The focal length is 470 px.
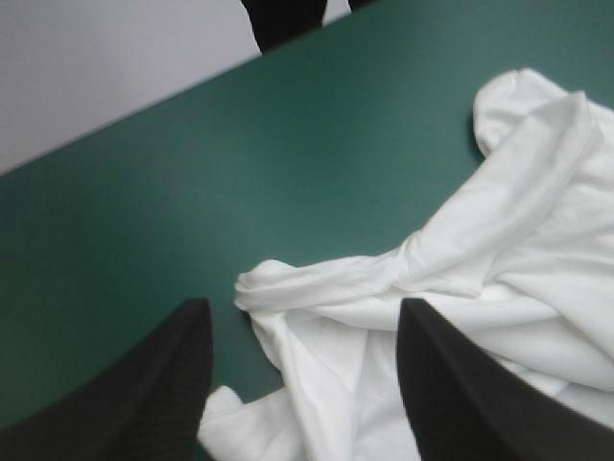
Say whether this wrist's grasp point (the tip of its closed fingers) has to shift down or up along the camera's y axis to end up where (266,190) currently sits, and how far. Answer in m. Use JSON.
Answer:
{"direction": "up", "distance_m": 0.046}

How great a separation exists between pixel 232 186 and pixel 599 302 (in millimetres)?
295

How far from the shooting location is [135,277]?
0.381 metres

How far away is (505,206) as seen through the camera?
38.0cm

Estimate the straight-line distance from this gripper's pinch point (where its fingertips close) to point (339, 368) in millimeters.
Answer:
221

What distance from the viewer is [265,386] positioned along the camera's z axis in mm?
335

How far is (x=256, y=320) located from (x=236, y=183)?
0.127 meters

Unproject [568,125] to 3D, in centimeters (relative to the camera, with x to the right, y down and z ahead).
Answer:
(21.6, -6.7, 39.1)

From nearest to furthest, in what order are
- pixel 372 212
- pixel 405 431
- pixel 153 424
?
1. pixel 153 424
2. pixel 405 431
3. pixel 372 212

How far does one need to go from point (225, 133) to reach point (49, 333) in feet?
0.715

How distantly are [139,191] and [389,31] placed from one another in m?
0.297

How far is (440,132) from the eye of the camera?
1.404ft

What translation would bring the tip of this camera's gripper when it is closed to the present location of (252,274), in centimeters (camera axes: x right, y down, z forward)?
(-3.9, 1.8, 23.0)

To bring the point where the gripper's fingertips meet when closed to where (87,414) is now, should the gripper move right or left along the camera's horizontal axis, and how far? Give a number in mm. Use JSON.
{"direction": "left", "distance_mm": 33}

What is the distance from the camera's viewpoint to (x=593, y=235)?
14.27 inches

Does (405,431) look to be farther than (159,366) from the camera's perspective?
Yes

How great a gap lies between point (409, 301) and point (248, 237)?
0.284 metres

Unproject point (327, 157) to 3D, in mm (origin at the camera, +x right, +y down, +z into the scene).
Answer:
(22, -44, 422)

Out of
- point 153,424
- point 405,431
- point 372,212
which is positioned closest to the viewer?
point 153,424

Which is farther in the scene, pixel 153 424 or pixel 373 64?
pixel 373 64

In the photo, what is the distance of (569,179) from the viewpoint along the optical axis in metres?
0.385

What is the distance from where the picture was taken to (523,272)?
0.359 metres

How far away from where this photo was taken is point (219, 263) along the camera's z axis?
1.250ft

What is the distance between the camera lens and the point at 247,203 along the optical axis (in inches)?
15.96

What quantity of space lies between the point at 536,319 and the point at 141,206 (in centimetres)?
32.3

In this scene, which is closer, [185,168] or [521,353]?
[521,353]

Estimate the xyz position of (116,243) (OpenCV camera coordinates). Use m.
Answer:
(-0.155, 0.030, 0.396)
